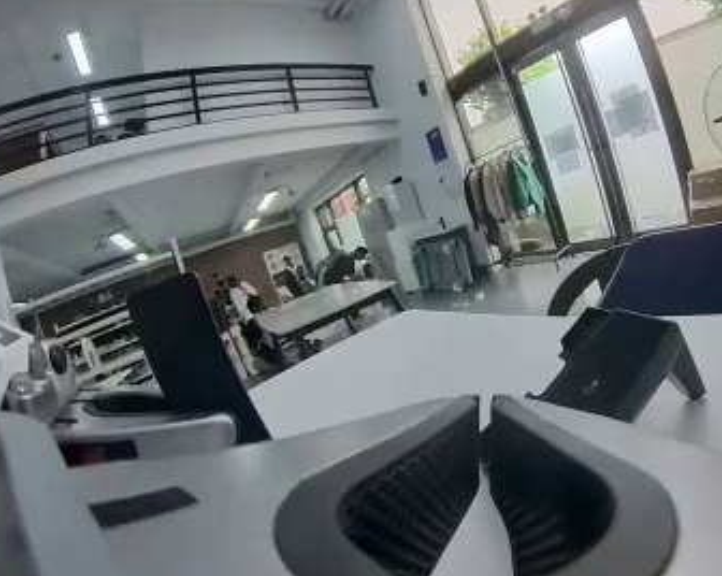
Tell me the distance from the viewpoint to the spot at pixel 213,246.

Approximately 6.205 metres.

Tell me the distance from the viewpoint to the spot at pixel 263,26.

Approximately 4.001 metres.

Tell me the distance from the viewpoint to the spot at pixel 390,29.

Approximately 3.950 metres.

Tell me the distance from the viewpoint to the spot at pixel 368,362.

Approximately 0.706 metres.

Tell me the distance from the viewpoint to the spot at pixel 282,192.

Approximately 5.600 metres.

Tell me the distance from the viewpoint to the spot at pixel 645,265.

Approximately 0.430 metres.

